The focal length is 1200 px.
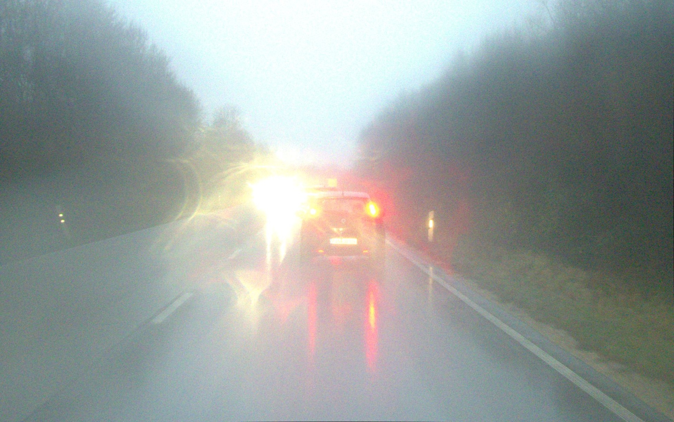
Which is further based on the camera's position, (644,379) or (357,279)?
(357,279)

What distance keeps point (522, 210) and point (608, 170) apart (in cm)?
708

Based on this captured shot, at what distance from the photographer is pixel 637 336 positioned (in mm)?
12032

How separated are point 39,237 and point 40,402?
2588 centimetres

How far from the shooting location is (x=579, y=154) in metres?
34.6

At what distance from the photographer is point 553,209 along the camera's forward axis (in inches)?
1244

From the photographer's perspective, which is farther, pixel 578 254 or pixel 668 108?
pixel 578 254

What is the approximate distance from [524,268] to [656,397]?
38.1ft

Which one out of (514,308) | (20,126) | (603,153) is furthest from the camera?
(20,126)

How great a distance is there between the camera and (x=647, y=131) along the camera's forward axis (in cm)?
2514

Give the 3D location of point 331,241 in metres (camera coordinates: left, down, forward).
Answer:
(0.05, 0.65, 22.50)

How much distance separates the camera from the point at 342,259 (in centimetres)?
2241

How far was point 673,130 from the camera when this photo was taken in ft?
82.7

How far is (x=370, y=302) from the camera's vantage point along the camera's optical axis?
22434 mm

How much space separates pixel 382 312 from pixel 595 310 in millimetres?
8441

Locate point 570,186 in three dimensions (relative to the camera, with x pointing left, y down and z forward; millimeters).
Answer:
(-6110, -529, 31176)

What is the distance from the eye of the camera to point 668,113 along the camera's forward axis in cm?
2242

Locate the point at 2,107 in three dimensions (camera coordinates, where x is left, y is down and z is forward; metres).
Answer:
(11.40, -3.38, 41.33)

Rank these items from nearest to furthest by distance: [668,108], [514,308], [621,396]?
[621,396], [514,308], [668,108]

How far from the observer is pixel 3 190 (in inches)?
1531

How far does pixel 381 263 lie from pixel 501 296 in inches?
215

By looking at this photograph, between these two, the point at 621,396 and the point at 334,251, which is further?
the point at 334,251

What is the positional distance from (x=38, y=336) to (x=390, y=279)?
11.0 metres
